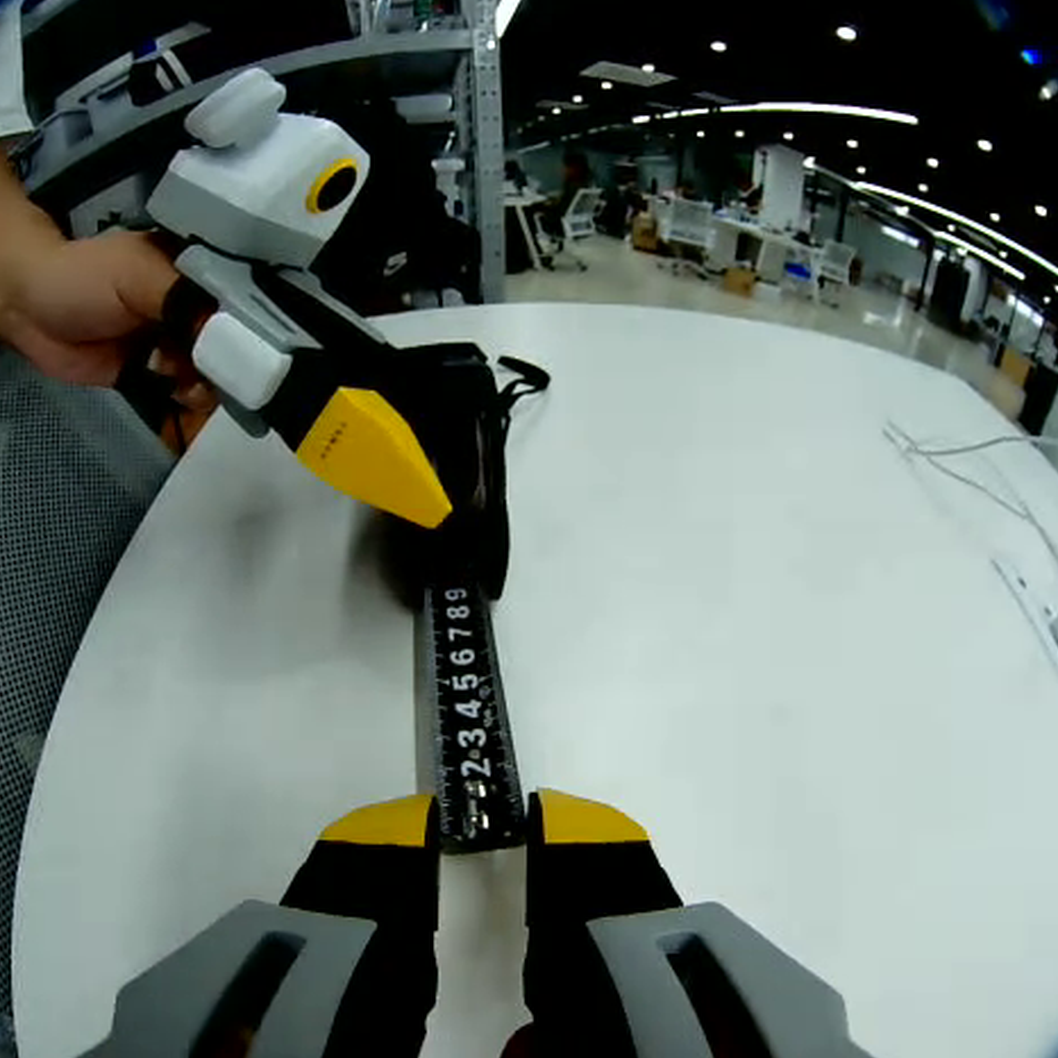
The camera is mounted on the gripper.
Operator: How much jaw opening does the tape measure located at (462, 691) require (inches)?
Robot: I'd say 0.9 in.
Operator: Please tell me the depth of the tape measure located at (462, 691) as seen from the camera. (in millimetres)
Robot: About 143 mm.
